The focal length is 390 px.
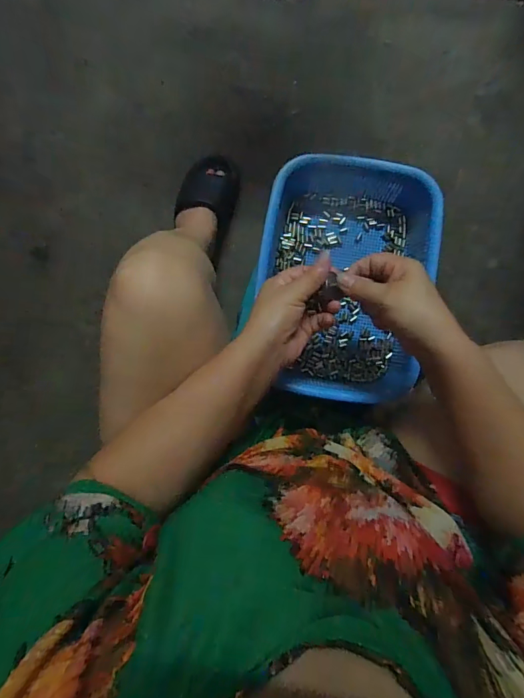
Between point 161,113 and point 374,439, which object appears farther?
point 161,113

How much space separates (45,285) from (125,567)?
0.765 meters

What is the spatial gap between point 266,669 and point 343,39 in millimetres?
1022

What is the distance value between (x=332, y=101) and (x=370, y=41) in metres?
0.126

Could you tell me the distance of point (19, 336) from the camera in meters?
0.865

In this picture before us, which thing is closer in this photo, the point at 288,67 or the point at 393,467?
the point at 393,467

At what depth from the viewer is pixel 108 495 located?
326mm

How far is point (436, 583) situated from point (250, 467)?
0.202m

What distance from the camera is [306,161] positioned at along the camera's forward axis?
1.542 ft

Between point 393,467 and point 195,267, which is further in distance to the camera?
point 393,467

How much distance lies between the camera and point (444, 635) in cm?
21.9

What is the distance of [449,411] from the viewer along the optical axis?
0.373 m

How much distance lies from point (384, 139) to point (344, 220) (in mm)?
441

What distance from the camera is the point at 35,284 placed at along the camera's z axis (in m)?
0.842

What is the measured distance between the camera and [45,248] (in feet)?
2.688

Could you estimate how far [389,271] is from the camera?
381 mm

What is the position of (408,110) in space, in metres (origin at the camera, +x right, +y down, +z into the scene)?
(0.309, -0.502, 0.814)

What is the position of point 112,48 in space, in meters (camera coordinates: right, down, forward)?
(-0.279, -0.562, 0.722)

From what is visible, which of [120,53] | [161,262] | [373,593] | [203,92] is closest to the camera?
[373,593]

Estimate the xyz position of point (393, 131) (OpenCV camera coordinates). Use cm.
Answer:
(28.2, -46.6, 82.9)

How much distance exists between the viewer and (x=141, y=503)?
0.341 meters

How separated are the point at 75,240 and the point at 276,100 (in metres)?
0.532

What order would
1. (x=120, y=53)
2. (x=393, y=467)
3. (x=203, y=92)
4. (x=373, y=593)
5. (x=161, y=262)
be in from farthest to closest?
(x=203, y=92) → (x=120, y=53) → (x=393, y=467) → (x=161, y=262) → (x=373, y=593)
